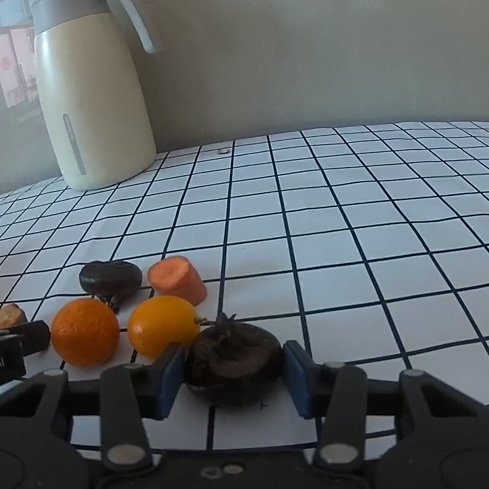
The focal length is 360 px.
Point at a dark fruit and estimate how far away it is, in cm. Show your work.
Pixel: (236, 359)
Endpoints: (193, 343), (273, 383)
Size in pixels = √((273 − 193)² + (383 − 343)²) = 89 px
Physical size ≈ 3.4 cm
Distance from the camera = focal length × physical size / size in pixels = 360 × 3.4 / 89 = 13.8 cm
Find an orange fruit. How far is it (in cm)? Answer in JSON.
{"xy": [85, 329], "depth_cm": 17.2}
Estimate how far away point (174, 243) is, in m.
0.281
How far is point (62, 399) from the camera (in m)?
0.076
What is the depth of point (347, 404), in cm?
7.4
